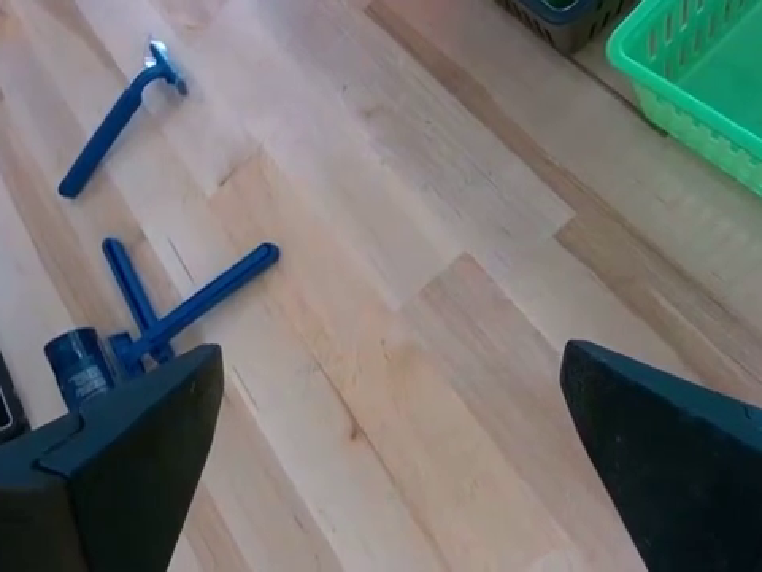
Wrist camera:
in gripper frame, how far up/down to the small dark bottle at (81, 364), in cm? 8.4 down
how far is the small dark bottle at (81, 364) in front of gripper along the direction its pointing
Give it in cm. 15.2
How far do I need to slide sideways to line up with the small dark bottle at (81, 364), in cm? 16.0 to the left
